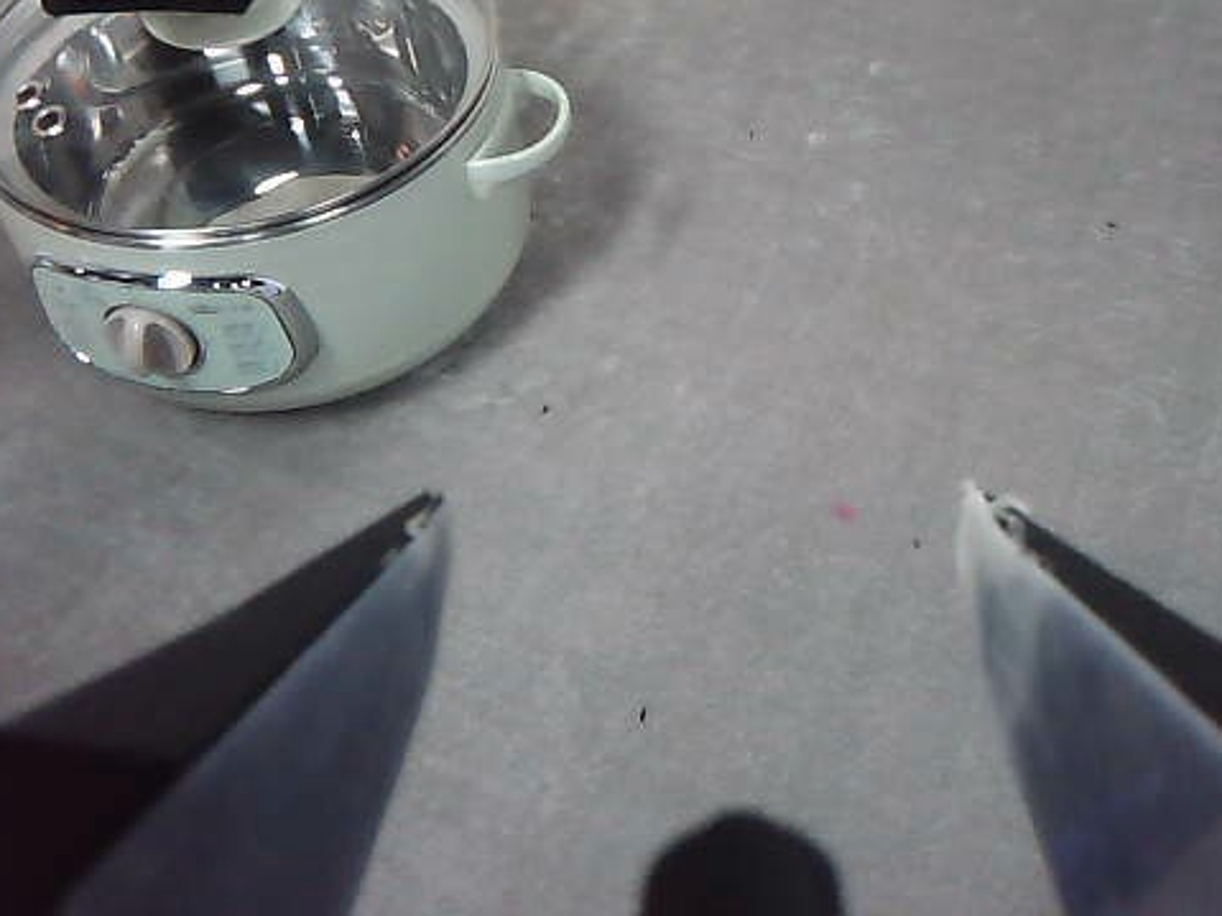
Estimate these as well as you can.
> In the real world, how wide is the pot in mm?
about 217 millimetres
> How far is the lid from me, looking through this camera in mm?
about 580 millimetres
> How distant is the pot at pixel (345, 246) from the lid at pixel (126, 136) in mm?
about 181 millimetres
